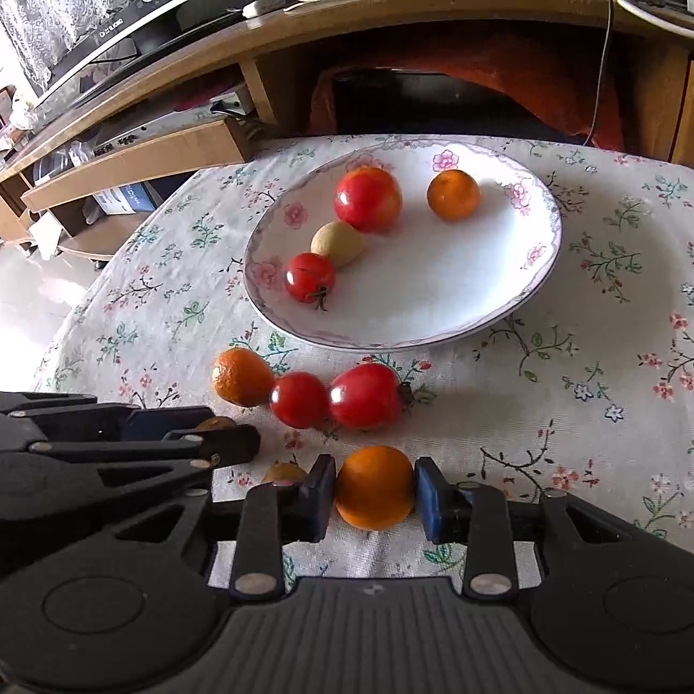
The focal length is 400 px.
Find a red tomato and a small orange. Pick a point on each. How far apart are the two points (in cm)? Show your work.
Red tomato: pixel (367, 202), depth ≈ 22.5 cm
Small orange: pixel (376, 478), depth ≈ 13.1 cm
Offset in the image plane ≈ 13.8 cm
Depth offset = 22.5 - 13.1 = 9.4 cm
Distance = √(offset in the image plane² + depth offset²) = √(13.8² + 9.4²) = 16.7 cm
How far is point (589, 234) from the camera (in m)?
0.218
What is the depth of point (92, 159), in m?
0.438
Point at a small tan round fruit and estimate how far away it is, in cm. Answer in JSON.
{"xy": [337, 241], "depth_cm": 22.4}
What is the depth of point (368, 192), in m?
0.223
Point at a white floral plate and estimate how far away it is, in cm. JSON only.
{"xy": [427, 282], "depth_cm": 22.0}
